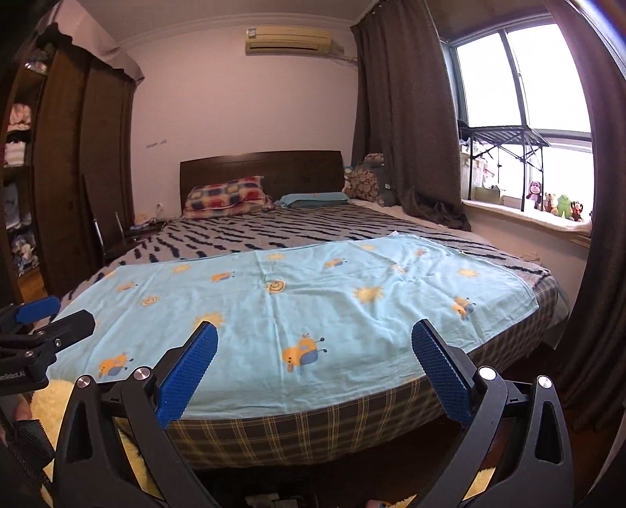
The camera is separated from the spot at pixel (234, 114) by 181.8 cm.
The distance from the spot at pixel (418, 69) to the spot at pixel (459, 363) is 171.1 cm.
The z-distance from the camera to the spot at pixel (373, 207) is 173.1 cm.
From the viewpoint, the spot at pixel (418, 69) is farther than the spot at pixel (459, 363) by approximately 100.1 cm.
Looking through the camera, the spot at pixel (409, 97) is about 125.3 cm away.
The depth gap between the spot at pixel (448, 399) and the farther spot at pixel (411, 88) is 111.3 cm.
